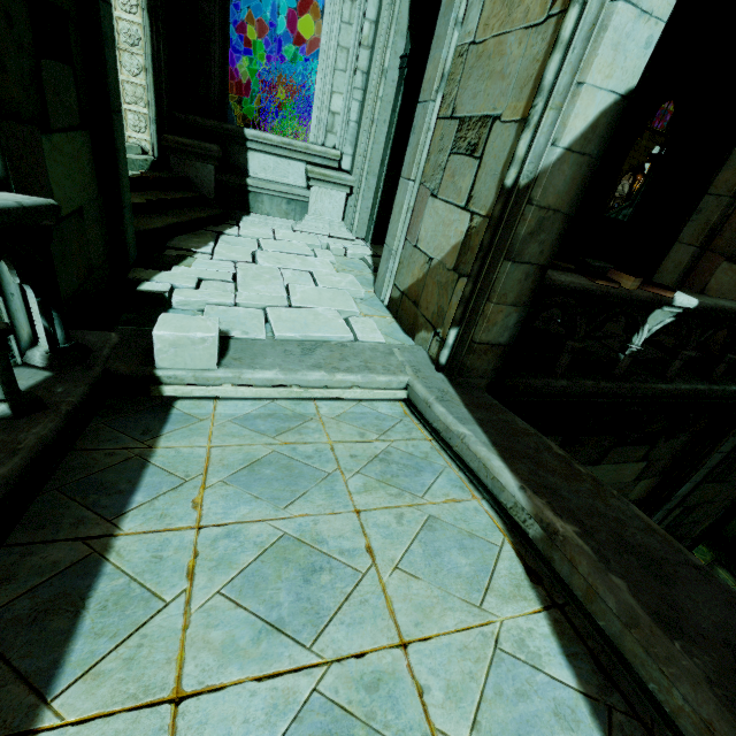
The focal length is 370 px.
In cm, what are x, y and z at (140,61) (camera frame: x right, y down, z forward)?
(-363, -490, 589)

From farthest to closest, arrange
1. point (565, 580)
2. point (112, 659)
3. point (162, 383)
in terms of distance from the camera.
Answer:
point (162, 383), point (565, 580), point (112, 659)

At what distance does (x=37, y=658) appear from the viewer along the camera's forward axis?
1.38 meters

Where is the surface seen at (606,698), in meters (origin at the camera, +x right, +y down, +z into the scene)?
(1.04, 1.45, 1.61)

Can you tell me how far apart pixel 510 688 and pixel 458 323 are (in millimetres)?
2820

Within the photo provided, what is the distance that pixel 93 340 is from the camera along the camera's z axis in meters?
3.15

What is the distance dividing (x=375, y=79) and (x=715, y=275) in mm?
7150

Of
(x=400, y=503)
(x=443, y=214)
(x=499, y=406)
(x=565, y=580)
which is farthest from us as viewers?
(x=443, y=214)

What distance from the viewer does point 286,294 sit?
4.78 metres

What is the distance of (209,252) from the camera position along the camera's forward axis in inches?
217

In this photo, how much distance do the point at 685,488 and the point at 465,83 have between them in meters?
8.12

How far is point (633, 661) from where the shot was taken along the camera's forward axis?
1.59 m

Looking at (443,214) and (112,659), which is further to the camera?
(443,214)

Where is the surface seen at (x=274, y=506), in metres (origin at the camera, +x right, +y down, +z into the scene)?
(-0.57, 0.85, 2.25)

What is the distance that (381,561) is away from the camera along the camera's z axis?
2.02 m

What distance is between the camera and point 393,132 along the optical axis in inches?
280

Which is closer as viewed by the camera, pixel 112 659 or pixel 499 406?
pixel 112 659

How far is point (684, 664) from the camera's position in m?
1.48

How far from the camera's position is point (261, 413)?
10.8 ft

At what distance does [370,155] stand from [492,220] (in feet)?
17.6

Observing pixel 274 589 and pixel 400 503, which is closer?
pixel 274 589

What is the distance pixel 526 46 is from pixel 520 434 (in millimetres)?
3166

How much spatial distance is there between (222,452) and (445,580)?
171 centimetres
